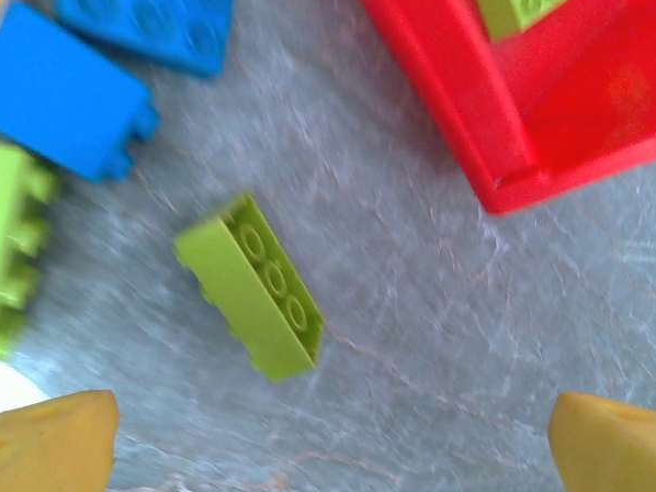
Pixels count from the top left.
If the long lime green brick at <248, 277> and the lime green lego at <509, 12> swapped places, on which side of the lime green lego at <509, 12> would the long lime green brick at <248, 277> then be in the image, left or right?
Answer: right
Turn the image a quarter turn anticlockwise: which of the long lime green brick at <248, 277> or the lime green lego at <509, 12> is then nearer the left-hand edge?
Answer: the lime green lego
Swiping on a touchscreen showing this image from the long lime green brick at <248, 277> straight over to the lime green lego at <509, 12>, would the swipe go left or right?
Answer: right
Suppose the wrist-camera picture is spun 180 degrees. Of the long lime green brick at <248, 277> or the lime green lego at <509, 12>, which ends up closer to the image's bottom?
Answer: the lime green lego
